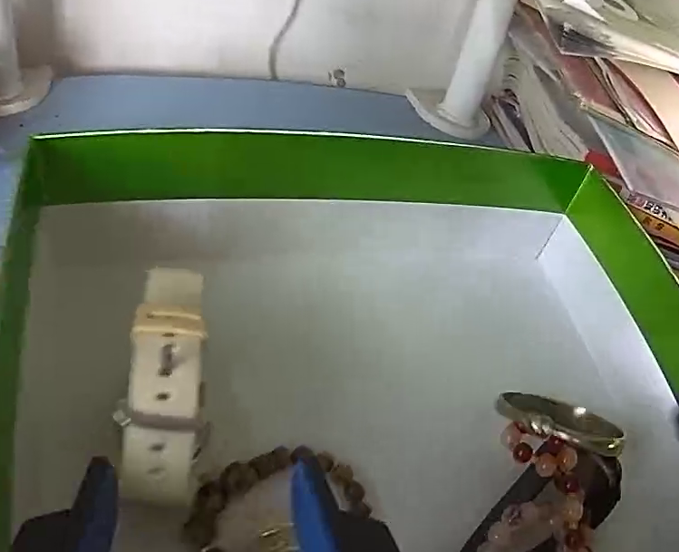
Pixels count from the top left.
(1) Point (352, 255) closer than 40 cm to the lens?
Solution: Yes
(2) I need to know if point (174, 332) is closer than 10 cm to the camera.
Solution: No
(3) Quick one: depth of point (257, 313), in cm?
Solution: 24.3
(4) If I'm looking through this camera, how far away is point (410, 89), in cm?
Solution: 46.4
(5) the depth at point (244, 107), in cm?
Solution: 39.4
